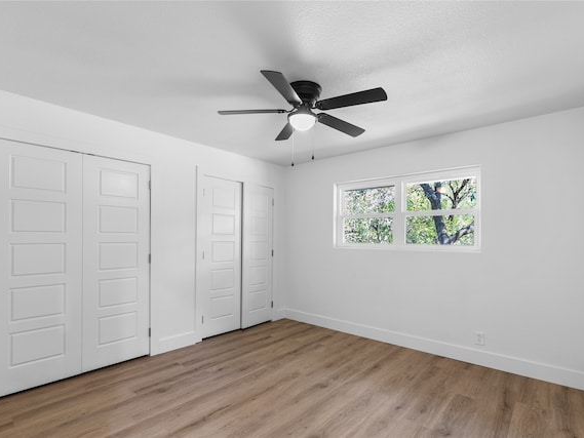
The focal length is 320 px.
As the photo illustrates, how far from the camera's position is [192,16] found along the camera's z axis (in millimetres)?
1691

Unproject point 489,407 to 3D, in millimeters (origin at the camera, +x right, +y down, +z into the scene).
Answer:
(1530, 1467, 2465)

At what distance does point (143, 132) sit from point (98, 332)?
211 cm

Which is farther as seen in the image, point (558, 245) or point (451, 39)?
point (558, 245)

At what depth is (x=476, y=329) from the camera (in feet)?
10.9

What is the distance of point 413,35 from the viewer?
71.9 inches

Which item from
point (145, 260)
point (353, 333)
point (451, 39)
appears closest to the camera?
point (451, 39)

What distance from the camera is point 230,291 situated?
4.37 m

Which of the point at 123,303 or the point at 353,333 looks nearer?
the point at 123,303

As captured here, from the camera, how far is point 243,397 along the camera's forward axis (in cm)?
259

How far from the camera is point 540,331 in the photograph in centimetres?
298

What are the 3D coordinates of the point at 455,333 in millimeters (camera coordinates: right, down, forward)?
(1782, 1257, 3466)

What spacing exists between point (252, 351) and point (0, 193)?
9.14 ft

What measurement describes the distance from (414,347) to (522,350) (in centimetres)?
107

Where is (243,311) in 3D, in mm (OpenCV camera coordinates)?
(-690, 1319, 4512)

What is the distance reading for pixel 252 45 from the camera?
193 centimetres

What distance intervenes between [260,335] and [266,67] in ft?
10.8

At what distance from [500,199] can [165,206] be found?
3604 millimetres

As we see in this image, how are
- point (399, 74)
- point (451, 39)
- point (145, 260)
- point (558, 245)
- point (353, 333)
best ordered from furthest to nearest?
point (353, 333) → point (145, 260) → point (558, 245) → point (399, 74) → point (451, 39)

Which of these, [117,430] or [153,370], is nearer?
[117,430]

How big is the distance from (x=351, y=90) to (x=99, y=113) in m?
2.38

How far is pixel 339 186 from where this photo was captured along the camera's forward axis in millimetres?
4680

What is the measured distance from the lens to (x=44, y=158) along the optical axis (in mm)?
2764
